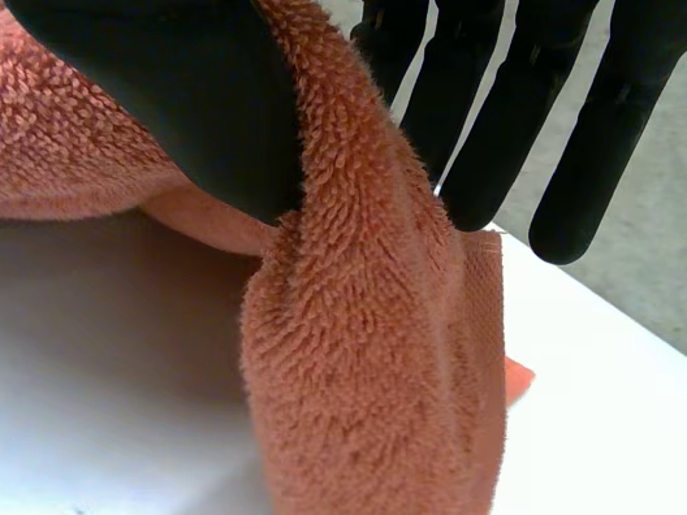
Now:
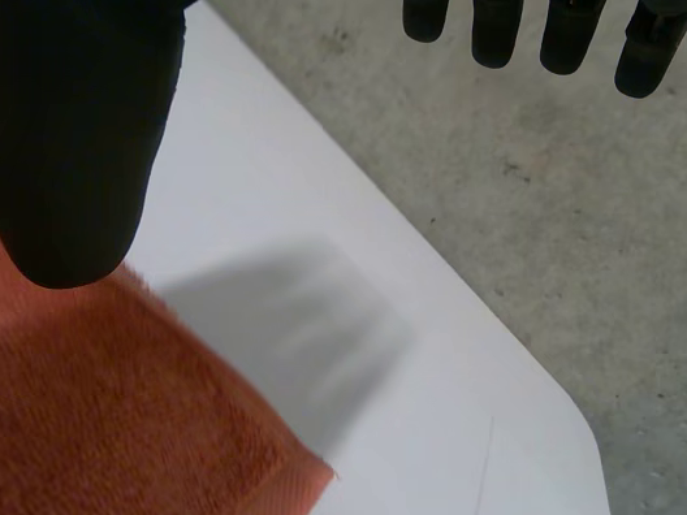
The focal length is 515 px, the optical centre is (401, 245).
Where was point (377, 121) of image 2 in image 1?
[607, 252]
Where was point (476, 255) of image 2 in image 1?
out of view
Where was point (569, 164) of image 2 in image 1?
out of view
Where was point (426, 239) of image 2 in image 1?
[674, 347]
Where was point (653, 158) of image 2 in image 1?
out of view
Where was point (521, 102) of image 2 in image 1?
out of view
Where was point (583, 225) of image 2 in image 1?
out of view
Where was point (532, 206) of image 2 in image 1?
out of view
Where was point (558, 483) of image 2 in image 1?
out of view
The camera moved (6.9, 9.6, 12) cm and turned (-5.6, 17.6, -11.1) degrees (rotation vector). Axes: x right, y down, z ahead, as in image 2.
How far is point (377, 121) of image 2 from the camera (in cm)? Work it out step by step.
Same point in image 1: (607, 252)
Lens distortion: small
With the camera's turn undone = (607, 252) rotated by (5.6, -17.6, 11.1) degrees = (440, 225)
Disparity in y = 225 − 121 = 104 px
Pixels from centre = 225 − 245 = -20 px
Depth = (focal length × move down − pixels from centre × move ahead) ÷ disparity = (515 × 9.6 − (-20) × 12) ÷ 104 = (4944 − (-240)) ÷ 104 = 5184 ÷ 104 = 49.8 cm
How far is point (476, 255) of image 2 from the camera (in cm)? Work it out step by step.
Same point in image 1: out of view, so can't triangulate
Depth ≈ 49.5 cm
